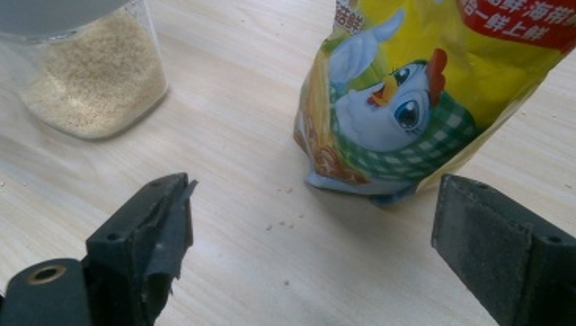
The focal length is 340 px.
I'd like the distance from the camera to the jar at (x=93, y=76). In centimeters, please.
17.2 centimeters.

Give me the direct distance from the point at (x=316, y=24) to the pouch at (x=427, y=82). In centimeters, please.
21.3 centimeters.

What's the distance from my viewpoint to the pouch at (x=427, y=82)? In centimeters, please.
10.0 centimeters.

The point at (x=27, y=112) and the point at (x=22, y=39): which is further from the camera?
The point at (x=27, y=112).

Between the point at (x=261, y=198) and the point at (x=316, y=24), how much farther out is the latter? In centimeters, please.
11.0 centimeters.

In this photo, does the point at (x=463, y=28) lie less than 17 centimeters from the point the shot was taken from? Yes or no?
Yes.

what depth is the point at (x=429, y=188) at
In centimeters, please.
18.5 centimeters.

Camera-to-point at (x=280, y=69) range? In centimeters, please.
25.0 centimeters.

